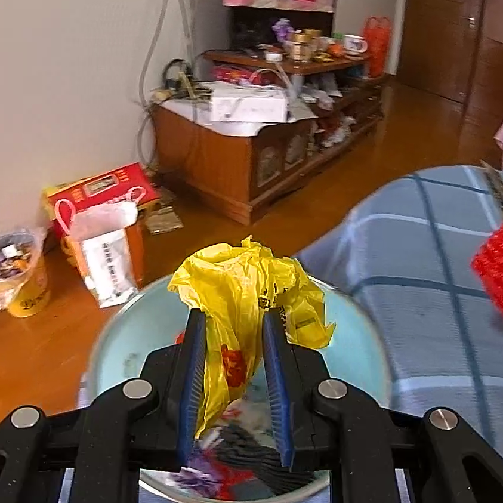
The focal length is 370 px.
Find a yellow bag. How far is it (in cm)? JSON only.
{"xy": [234, 283], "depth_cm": 12.8}
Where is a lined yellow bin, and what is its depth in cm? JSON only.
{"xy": [12, 271], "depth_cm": 91.3}
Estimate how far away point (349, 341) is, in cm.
29.2
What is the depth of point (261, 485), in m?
0.317
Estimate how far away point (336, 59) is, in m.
1.465
